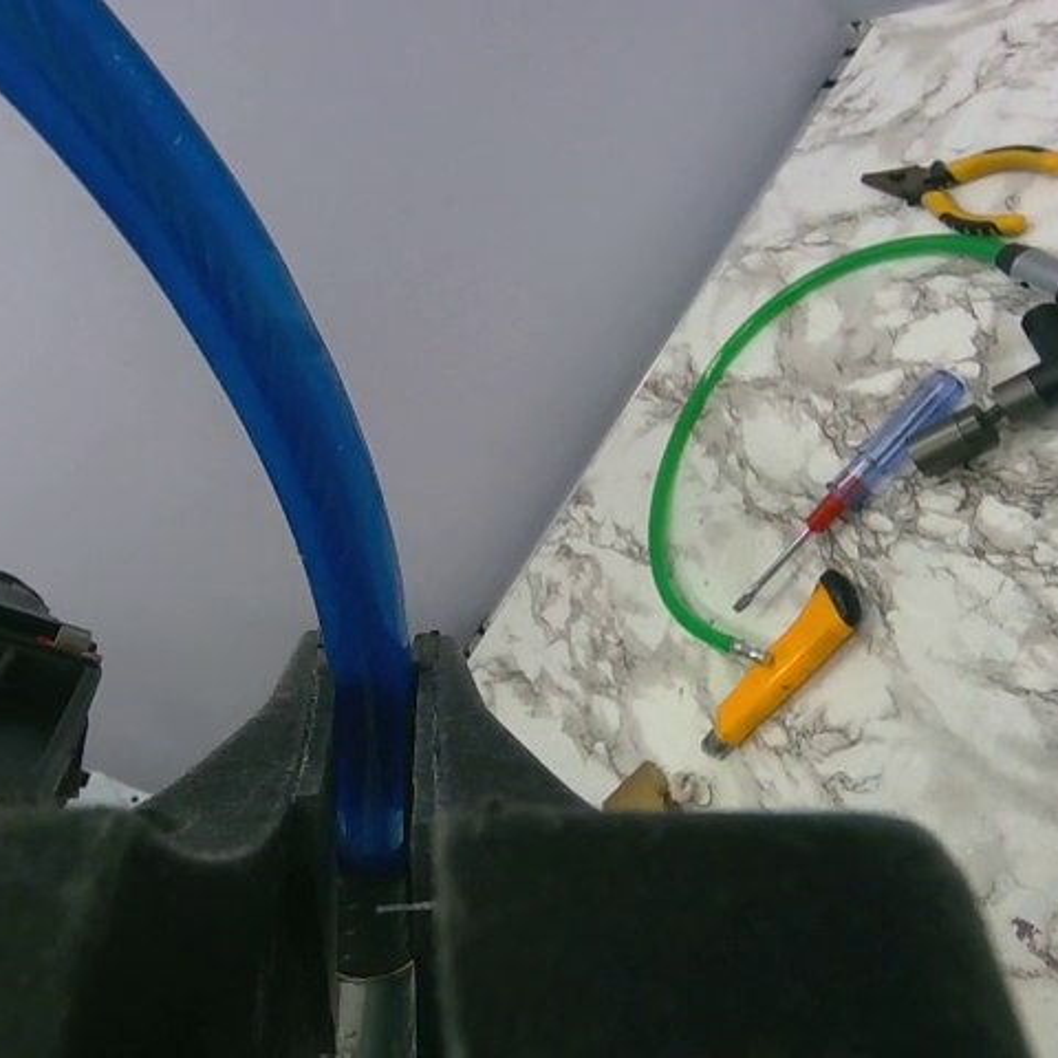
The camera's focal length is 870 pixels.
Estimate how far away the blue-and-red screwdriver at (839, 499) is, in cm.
53.2
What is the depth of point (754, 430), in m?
0.656
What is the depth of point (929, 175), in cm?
58.9
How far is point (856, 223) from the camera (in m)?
0.650
